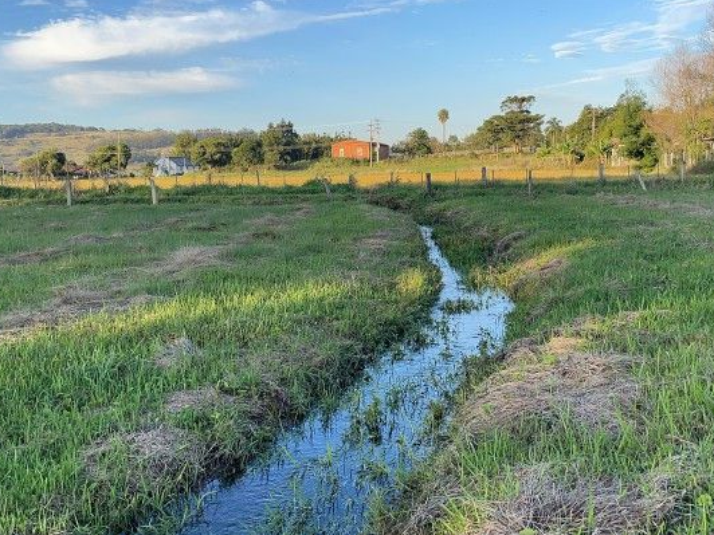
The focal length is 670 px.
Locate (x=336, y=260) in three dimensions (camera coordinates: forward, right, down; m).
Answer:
(13.26, -0.41, -0.13)

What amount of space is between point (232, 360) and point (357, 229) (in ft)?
38.9

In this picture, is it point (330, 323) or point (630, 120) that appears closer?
point (330, 323)

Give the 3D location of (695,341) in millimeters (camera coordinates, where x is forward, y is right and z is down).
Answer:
(5916, 2995, 652)

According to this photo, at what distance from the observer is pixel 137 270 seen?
1218 centimetres

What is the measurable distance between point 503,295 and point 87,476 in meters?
8.70

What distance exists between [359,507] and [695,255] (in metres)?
8.28

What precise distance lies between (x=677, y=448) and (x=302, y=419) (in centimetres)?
354

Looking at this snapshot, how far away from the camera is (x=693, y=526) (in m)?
3.18

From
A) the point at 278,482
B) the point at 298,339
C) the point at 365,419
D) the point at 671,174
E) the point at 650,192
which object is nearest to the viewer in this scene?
the point at 278,482

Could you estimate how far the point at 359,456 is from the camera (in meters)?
5.62

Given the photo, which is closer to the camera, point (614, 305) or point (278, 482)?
point (278, 482)

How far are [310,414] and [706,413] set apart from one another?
3.55 meters

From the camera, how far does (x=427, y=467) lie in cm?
484

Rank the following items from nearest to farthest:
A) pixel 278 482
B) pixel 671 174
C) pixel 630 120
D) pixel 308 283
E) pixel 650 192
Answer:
pixel 278 482
pixel 308 283
pixel 650 192
pixel 671 174
pixel 630 120

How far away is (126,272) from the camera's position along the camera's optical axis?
1196 centimetres

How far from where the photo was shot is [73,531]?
13.1 ft

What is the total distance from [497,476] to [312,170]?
65650 millimetres

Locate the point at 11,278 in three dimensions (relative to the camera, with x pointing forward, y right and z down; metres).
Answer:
(11.39, -5.87, 0.18)

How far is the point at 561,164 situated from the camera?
203 feet

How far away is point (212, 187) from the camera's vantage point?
39016mm

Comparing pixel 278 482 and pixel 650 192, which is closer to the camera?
pixel 278 482

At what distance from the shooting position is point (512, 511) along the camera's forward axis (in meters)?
3.50
